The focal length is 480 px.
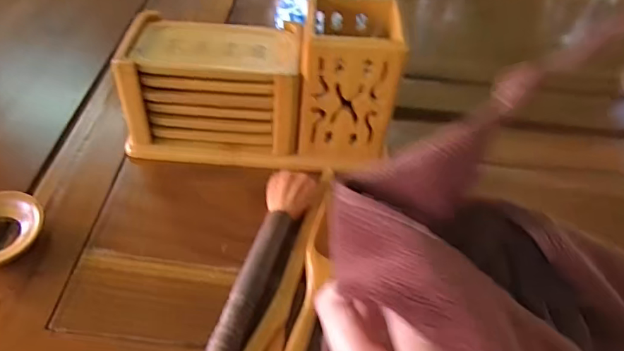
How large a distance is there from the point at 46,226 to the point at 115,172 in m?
0.064

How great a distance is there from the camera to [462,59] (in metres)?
0.660

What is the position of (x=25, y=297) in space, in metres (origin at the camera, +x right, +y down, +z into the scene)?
(-0.169, 0.072, 0.271)

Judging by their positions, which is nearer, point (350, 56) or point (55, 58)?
point (350, 56)

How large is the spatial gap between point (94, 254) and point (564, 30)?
25.93 inches

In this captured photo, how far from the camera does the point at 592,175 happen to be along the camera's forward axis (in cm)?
38.0

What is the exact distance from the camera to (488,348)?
0.168 metres

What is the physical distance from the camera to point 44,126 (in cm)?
41.0

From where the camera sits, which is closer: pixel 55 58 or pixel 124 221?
pixel 124 221

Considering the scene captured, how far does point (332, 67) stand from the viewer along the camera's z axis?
305 mm

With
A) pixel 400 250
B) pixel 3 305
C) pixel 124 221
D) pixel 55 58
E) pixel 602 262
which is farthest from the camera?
pixel 55 58

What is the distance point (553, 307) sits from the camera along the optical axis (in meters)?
0.210

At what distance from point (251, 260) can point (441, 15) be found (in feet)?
1.618

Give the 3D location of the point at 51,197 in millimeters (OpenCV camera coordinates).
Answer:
(-181, 15, 323)

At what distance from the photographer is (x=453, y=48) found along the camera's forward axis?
658 millimetres

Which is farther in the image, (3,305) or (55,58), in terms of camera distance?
(55,58)

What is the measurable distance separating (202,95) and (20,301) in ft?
0.562

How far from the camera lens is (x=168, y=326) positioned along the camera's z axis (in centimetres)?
27.0

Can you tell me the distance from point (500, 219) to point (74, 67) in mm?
443

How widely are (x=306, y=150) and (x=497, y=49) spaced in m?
0.406

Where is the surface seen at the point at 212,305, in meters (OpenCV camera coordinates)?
(-0.059, 0.077, 0.279)

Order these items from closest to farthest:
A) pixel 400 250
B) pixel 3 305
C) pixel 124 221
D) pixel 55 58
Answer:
pixel 400 250 < pixel 3 305 < pixel 124 221 < pixel 55 58

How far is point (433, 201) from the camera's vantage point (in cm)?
19.1
